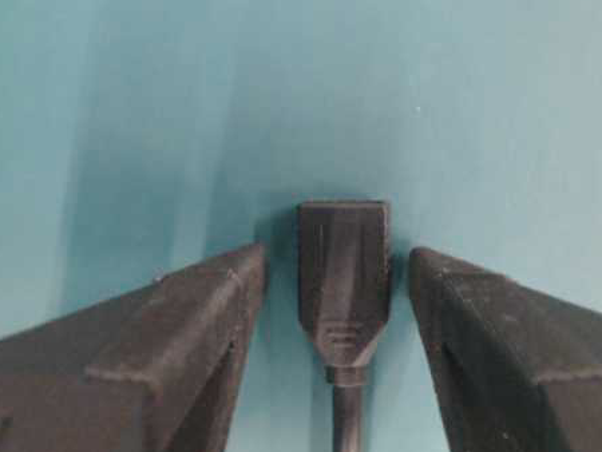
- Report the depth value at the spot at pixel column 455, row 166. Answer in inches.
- 6.4 in
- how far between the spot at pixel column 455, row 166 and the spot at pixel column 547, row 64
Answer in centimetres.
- 2.6 cm
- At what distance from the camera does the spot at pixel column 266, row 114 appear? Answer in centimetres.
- 16.1 cm
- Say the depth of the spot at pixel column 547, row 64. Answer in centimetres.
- 16.1 cm
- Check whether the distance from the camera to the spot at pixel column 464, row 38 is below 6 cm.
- No
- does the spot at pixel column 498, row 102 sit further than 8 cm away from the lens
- Yes
